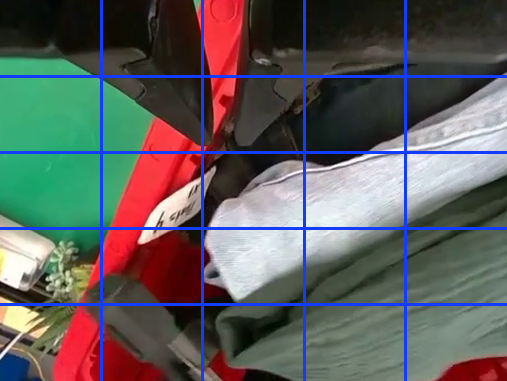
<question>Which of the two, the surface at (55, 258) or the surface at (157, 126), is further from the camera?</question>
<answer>the surface at (55, 258)</answer>
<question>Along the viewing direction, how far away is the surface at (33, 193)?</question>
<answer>446 mm</answer>
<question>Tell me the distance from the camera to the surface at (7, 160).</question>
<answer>423 mm</answer>
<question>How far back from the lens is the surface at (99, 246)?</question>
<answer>474 mm</answer>
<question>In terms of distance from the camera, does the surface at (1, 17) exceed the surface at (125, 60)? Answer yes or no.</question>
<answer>no</answer>
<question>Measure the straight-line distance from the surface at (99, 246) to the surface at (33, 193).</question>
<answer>104 mm</answer>
